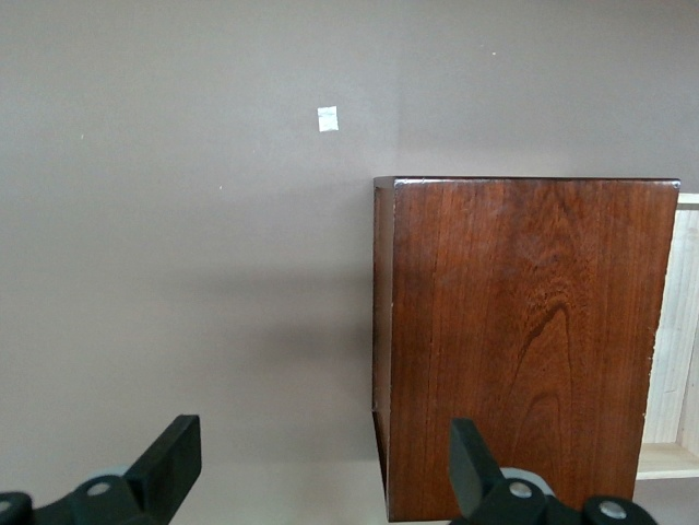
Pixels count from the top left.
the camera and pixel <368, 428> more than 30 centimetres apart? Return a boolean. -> True
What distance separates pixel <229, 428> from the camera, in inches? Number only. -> 24.5
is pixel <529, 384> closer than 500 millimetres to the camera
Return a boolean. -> True
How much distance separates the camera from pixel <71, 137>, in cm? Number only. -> 53.4
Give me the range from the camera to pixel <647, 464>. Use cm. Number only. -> 49.7
